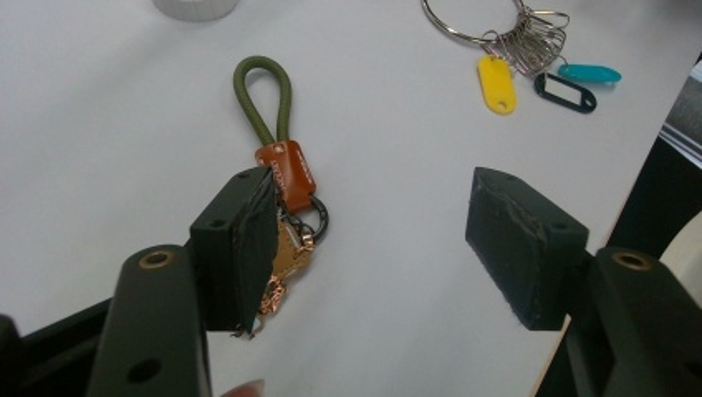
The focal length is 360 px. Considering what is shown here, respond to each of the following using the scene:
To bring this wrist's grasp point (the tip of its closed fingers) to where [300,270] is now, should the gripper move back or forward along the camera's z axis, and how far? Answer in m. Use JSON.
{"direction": "forward", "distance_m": 0.075}

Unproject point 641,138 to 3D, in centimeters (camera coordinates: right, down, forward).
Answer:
(20.5, -4.3, 25.1)

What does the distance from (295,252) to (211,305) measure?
9.6 cm

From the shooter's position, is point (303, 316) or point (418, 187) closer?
point (303, 316)

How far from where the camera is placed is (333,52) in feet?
0.795

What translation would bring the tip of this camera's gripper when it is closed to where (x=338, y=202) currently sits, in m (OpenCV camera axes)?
(-0.012, 0.007, 0.093)

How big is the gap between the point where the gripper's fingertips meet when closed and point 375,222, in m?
0.093

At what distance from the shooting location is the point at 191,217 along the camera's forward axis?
186mm

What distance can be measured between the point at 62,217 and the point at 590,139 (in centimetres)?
31.9

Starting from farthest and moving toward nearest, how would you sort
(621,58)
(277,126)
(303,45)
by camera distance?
1. (621,58)
2. (303,45)
3. (277,126)

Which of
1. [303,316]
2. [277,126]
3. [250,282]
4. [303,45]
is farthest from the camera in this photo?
[303,45]

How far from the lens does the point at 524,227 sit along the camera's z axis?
8.3 centimetres

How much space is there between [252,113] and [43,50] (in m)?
0.133

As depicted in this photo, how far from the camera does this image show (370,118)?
0.738 feet

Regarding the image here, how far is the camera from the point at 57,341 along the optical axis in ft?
0.207

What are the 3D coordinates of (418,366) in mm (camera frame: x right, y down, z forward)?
(32, 81, 173)

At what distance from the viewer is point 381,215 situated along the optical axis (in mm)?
201

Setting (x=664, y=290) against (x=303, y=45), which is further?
(x=303, y=45)

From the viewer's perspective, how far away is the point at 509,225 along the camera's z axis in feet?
0.290

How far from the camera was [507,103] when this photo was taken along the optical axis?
0.242 meters

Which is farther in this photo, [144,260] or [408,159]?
[408,159]

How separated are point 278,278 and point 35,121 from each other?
0.161 meters

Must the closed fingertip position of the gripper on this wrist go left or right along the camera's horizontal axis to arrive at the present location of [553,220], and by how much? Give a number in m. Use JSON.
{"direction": "right", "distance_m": 0.040}

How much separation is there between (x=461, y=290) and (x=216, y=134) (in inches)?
6.37

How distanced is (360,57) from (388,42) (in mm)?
26

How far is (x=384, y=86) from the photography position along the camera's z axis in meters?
0.237

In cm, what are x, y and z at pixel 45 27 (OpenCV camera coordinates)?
(-18.8, -10.6, 22.0)
